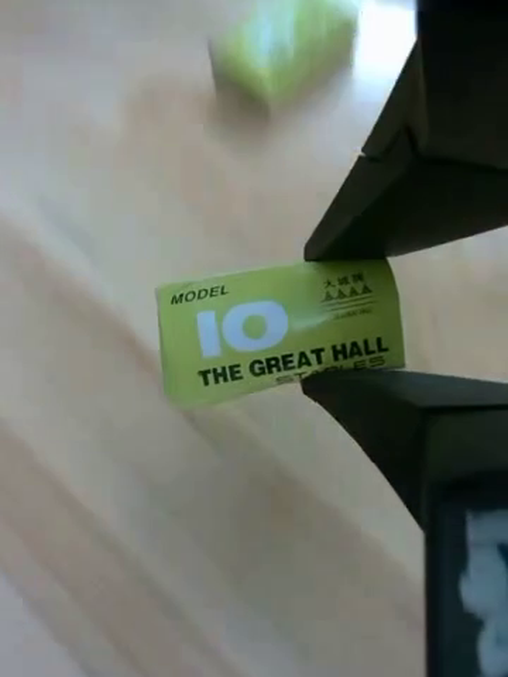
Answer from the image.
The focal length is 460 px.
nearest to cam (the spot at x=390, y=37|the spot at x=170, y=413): the spot at x=170, y=413
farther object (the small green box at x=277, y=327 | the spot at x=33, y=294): the spot at x=33, y=294
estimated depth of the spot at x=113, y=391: 13 cm
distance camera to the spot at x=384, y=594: 11 cm
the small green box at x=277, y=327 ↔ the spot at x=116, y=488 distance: 7 cm
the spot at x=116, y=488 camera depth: 12 cm
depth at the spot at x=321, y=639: 11 cm
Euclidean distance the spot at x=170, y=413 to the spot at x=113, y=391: 2 cm
